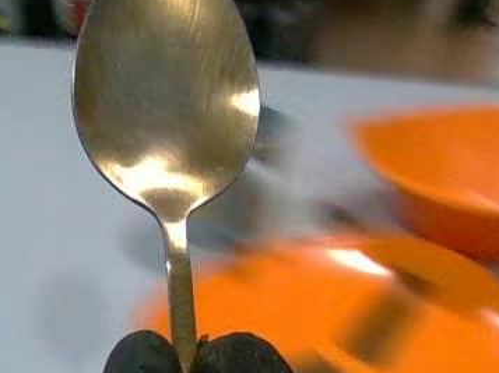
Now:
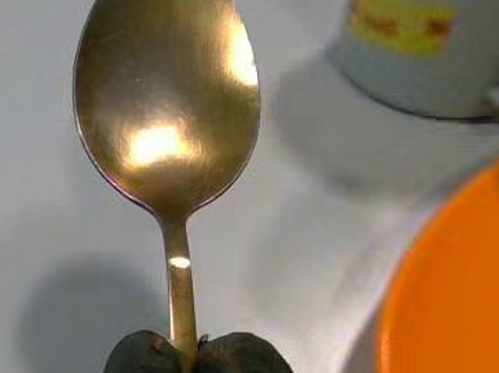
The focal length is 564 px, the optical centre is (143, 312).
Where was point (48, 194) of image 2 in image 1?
[3, 266]
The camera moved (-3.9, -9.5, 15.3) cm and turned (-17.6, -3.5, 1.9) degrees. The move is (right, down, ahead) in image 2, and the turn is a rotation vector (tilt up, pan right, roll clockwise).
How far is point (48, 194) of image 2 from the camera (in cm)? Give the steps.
Match in image 1: (3, 266)
Lens distortion: small
Without the rotation = (3, 266) rotated by (17.6, 3.5, -1.9) degrees = (26, 88)
Shift in y = 88 - 194 = -106 px
Pixels from centre = 88 - 312 = -224 px
Depth = (focal length * move down - pixels from centre * move ahead) / shift = (564 * (-9.5) - (-224) * 15.3) / (-106) = (-5358 - (-3427.2)) / (-106) = -1930.8 / (-106) = 18.2 cm
